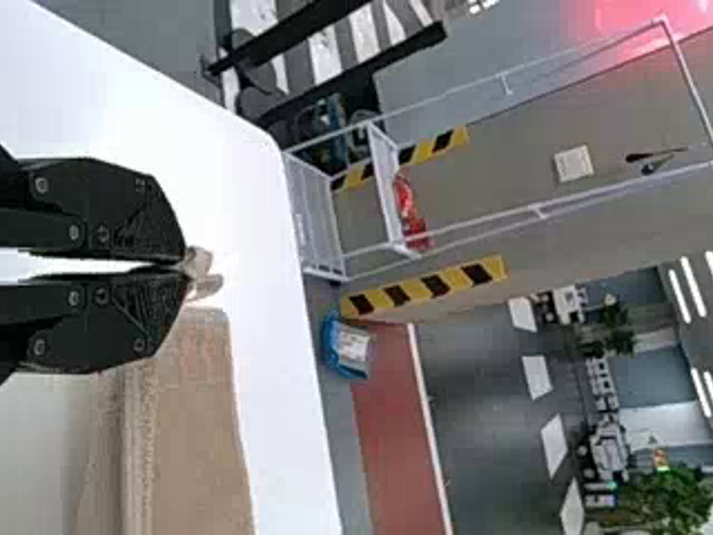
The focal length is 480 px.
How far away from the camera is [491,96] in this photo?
2141 millimetres

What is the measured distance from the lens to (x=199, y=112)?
52.4 centimetres

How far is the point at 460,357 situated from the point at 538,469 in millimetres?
2298

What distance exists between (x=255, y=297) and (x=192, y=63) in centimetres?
167.6

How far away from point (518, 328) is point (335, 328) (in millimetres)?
4954

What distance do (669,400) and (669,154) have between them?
497.68 inches

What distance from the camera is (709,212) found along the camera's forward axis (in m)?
1.686

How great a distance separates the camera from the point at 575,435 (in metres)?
8.419

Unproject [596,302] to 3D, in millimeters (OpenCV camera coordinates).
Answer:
(6364, 921, 12892)

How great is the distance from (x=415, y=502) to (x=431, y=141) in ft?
6.075

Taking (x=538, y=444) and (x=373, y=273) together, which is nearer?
(x=373, y=273)

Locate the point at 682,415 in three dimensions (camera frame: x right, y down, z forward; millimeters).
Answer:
(7869, 3579, 11680)

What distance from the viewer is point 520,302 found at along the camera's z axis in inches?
282.57

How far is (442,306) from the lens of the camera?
101.45 inches

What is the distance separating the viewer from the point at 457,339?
4.010 m

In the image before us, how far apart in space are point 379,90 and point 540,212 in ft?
3.727

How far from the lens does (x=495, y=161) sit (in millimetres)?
2092

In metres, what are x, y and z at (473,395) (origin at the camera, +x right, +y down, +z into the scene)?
(0.953, 1.047, 3.956)

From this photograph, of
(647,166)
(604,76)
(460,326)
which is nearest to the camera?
(647,166)

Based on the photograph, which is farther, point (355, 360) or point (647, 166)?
point (355, 360)

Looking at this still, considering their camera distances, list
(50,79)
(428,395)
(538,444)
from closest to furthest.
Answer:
(50,79), (428,395), (538,444)

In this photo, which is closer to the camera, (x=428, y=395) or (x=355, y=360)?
(x=355, y=360)

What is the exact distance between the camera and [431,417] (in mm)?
3086
